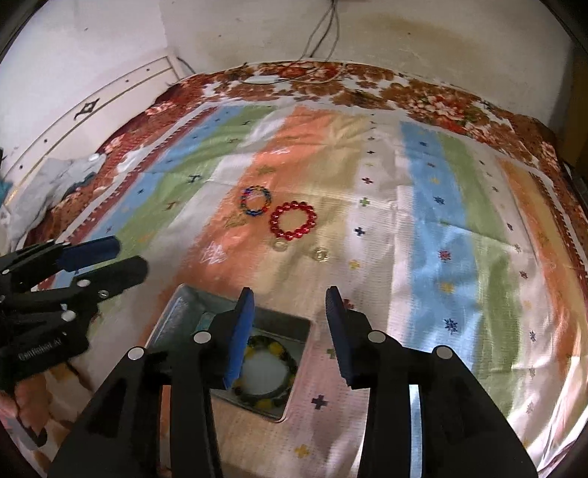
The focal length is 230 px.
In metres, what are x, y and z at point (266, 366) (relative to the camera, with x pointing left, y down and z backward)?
(0.028, 0.134, -0.213)

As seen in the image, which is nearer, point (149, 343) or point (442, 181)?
point (149, 343)

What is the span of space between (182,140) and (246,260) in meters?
0.473

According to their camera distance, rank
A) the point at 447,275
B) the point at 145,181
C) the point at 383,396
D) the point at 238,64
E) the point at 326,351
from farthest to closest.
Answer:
the point at 238,64, the point at 145,181, the point at 447,275, the point at 326,351, the point at 383,396

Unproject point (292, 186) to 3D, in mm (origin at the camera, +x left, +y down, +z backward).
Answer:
(3, -91, -392)

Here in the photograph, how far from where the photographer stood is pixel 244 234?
33.3cm

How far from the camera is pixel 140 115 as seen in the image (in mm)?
728

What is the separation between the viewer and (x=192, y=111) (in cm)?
70.1

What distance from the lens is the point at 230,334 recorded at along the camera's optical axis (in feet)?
0.263

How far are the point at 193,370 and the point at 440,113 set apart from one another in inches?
35.51

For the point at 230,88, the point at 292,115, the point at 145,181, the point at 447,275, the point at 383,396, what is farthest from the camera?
the point at 230,88

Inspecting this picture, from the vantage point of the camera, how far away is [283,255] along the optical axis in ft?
1.007

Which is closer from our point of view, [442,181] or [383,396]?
[383,396]

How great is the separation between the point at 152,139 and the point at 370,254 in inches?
28.72

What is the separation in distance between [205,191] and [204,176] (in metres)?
0.051

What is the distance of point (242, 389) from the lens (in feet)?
0.642

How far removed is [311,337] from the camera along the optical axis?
17.6 centimetres

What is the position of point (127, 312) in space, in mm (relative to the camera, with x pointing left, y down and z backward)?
(237, 104, -250)

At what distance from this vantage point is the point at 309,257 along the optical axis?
30.3cm

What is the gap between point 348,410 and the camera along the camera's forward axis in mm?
176

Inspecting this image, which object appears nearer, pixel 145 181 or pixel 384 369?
pixel 384 369

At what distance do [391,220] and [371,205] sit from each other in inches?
1.63

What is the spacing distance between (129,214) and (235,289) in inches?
12.07
